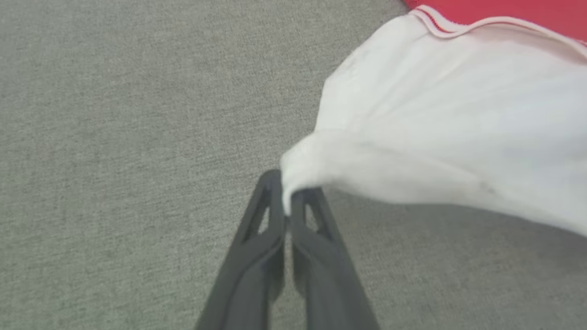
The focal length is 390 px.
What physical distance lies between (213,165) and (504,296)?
0.441 ft

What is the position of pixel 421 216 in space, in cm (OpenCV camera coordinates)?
(5.5, 2.2, 16.6)

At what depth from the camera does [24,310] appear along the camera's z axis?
0.158 metres

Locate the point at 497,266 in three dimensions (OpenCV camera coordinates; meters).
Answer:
(0.082, 0.041, 0.156)

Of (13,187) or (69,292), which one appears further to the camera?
(13,187)

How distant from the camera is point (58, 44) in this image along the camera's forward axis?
24.3cm

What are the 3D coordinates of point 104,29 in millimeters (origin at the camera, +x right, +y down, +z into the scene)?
(-119, -86, 246)

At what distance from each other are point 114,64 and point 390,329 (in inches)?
7.90

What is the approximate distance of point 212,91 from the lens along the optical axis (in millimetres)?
208

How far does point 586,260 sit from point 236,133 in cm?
16.3

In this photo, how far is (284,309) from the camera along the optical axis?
15.1 cm

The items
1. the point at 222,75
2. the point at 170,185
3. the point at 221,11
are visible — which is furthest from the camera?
the point at 221,11

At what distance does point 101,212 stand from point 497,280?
16.9cm

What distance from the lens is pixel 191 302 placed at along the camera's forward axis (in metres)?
0.155

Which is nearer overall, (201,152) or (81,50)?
(201,152)

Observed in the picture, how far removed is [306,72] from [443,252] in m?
0.114

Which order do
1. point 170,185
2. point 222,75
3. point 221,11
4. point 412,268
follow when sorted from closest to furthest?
point 412,268 < point 170,185 < point 222,75 < point 221,11

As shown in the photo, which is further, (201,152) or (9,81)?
(9,81)

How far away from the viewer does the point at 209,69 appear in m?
0.218

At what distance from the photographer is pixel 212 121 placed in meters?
0.198

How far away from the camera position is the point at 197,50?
22.7cm

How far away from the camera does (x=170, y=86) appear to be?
21.3cm

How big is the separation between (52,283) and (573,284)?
0.211 metres
